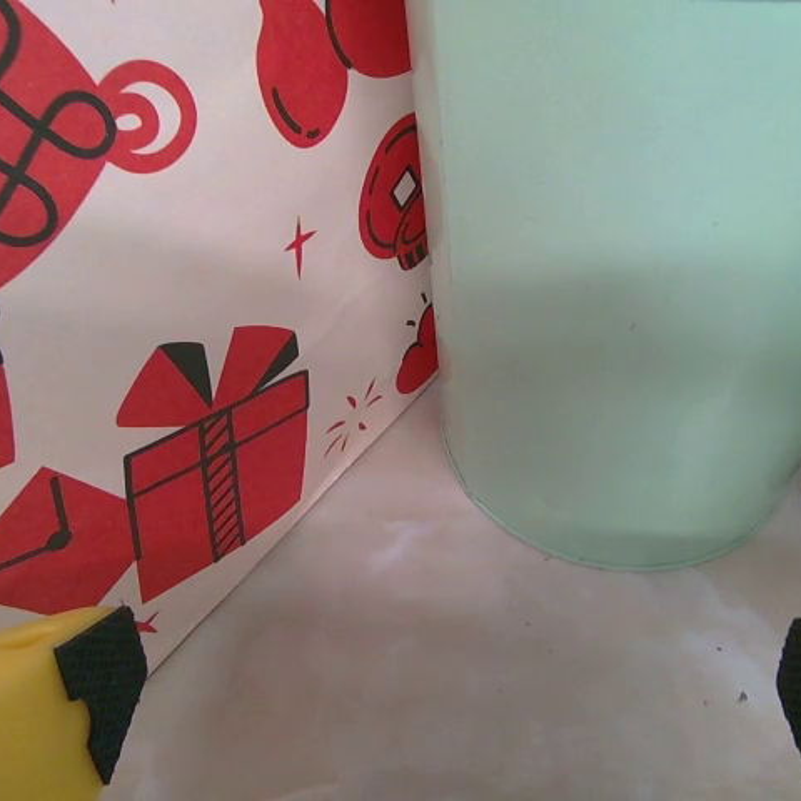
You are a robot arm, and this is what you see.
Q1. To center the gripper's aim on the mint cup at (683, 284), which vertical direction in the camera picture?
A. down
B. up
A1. B.

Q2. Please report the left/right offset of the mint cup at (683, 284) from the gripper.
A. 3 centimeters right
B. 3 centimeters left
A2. A.

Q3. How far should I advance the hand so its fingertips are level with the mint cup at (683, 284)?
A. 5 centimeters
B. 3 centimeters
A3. B.

